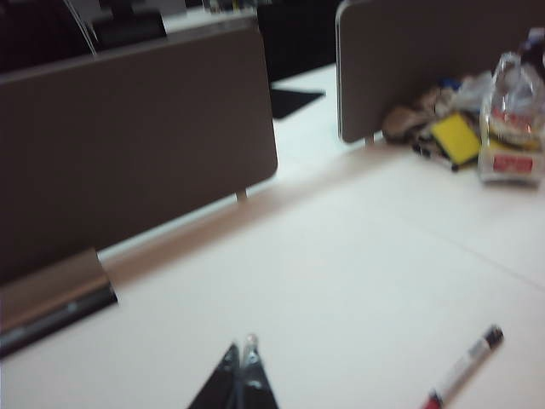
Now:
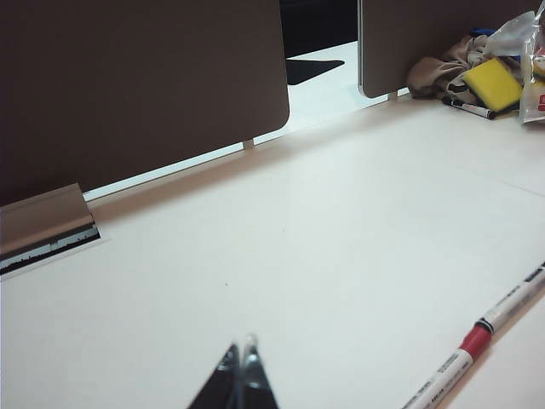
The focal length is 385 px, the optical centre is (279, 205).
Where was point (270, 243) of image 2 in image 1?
[266, 306]
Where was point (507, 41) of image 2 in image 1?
[468, 98]
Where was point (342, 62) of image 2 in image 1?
[323, 93]
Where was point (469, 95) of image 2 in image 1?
[435, 147]
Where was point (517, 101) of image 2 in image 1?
[476, 157]
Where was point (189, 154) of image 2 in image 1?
[189, 209]
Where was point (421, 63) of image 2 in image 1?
[395, 113]
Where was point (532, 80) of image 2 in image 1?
[487, 142]
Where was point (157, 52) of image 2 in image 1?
[162, 130]
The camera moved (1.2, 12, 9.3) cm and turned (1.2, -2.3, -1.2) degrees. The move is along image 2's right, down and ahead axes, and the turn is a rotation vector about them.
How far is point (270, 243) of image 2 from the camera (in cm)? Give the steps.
Match in image 1: (266, 306)
Lens distortion: small
With the camera's turn undone = (266, 306) rotated by (-1.2, 2.3, 1.2) degrees = (279, 314)
Shift in y = 314 - 243 = 71 px
Pixels from centre = 314 - 205 = 109 px
Depth = (focal length * move down - pixels from centre * move ahead) / shift = (385 * 12 - 109 * 9.3) / 71 = (4620 - 1013.7) / 71 = 3606.3 / 71 = 50.8 cm
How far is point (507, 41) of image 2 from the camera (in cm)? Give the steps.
Match in image 1: (468, 98)
Lens distortion: small
With the camera's turn undone = (468, 98) rotated by (-1.2, 2.3, 1.2) degrees = (489, 109)
Shift in y = 109 - 41 = 68 px
Pixels from centre = 109 - 205 = -96 px
Depth = (focal length * move down - pixels from centre * move ahead) / shift = (385 * 12 - (-96) * 9.3) / 68 = (4620 - (-892.8)) / 68 = 5512.8 / 68 = 81.1 cm
